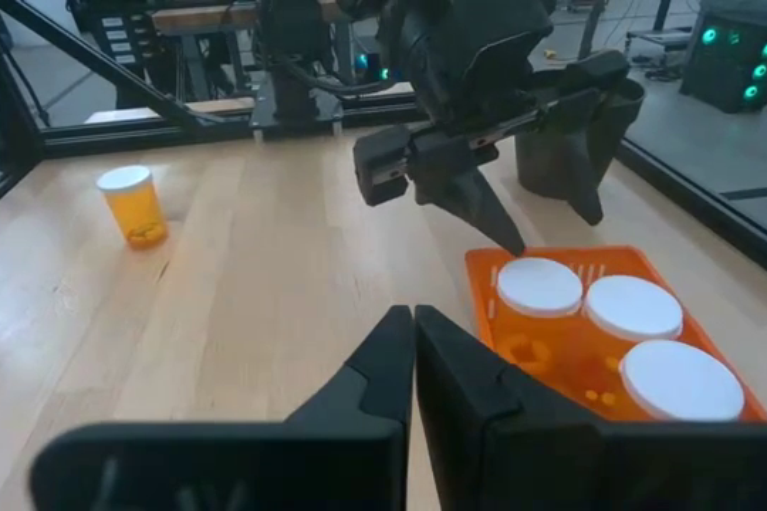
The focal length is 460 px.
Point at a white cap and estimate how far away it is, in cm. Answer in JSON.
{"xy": [681, 383], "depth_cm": 19.9}
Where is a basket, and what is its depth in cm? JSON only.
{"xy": [507, 328], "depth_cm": 26.9}
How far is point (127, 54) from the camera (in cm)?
176.1
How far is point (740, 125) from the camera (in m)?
2.66
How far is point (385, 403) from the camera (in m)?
0.06
